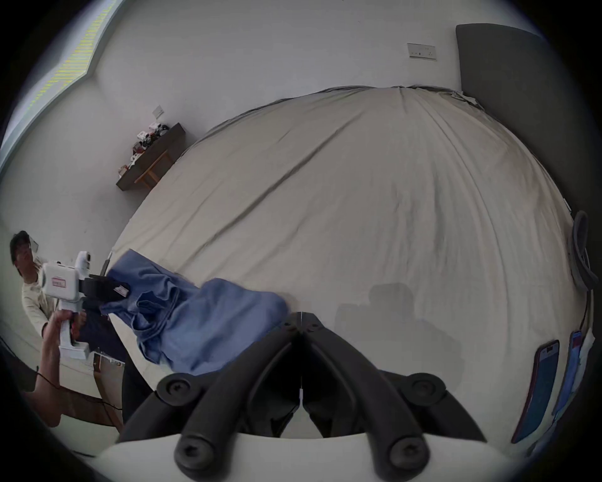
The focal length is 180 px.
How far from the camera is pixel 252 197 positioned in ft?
1.27

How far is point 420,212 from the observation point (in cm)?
23.9

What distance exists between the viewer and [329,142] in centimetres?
43.1

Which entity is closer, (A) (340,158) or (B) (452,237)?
(B) (452,237)

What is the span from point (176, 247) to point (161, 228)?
0.19m

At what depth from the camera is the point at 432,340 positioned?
146 mm

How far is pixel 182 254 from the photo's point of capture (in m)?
0.36

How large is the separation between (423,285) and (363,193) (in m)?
0.18

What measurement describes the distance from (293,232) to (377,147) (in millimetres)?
292

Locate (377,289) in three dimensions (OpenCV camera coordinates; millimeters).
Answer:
(95, 59, 202)

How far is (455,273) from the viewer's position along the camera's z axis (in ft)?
0.57

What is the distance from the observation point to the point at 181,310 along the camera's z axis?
24.0 cm

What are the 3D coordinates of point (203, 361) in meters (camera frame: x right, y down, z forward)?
(-0.135, 0.166, 0.189)

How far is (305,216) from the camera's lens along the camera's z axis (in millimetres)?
304

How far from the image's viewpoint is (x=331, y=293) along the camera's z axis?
0.22m

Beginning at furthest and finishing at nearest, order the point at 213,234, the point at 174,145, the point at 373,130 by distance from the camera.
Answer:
the point at 174,145
the point at 373,130
the point at 213,234

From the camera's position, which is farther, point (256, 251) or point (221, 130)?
point (221, 130)

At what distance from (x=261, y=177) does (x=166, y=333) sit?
0.40 m

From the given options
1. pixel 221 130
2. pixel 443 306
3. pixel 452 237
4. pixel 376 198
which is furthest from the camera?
pixel 221 130

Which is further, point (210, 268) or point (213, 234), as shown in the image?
point (213, 234)

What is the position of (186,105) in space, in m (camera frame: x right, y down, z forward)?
(-0.999, -1.190, 1.043)

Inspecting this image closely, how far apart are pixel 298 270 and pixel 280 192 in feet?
0.61

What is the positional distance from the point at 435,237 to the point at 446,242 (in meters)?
0.02
